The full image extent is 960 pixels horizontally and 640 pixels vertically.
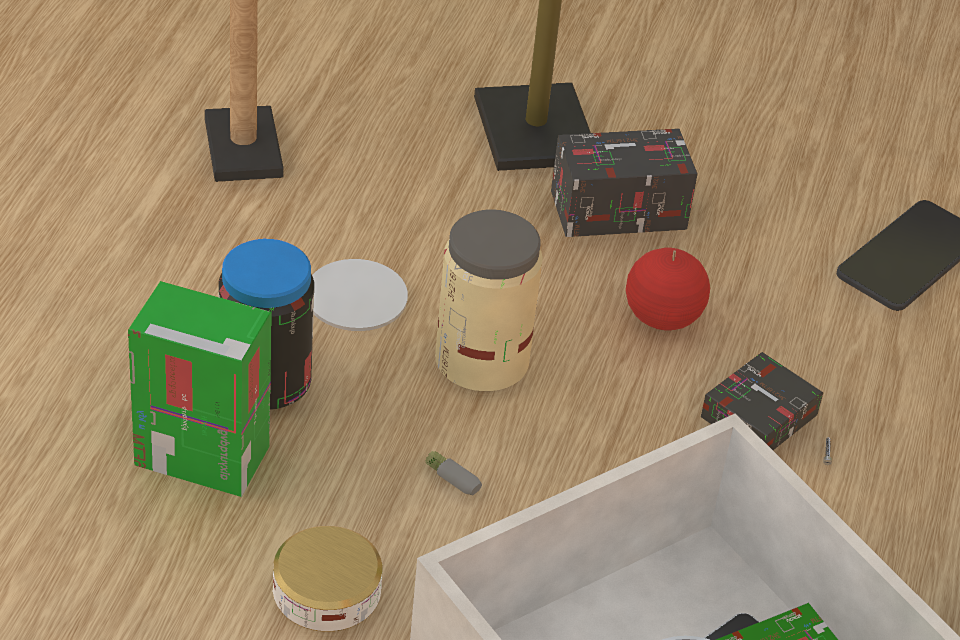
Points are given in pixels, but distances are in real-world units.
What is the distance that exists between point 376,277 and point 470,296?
19.2 cm

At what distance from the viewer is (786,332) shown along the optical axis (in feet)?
6.402

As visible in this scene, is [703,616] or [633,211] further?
[633,211]

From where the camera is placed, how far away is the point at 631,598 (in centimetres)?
170.3

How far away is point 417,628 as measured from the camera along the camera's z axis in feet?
5.275

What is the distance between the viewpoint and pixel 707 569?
173.1cm

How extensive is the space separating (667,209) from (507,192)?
0.158 metres

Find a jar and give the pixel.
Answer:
(488, 300)

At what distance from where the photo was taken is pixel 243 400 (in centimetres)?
168.1

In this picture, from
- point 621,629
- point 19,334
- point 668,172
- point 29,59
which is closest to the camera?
point 621,629

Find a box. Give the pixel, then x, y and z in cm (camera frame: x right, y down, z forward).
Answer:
(764, 400), at (24.5, 6.9, 184.1)

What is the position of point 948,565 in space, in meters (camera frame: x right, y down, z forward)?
(0.385, 0.202, 1.759)

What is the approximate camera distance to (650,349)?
6.302 ft

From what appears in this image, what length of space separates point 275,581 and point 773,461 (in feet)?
1.303

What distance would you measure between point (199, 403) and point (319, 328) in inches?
9.25

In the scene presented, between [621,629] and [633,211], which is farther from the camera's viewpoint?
[633,211]

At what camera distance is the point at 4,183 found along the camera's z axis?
2.020 metres

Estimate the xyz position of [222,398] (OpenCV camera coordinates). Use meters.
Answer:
(-0.202, 0.062, 1.682)

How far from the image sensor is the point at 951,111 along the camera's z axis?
2.220m
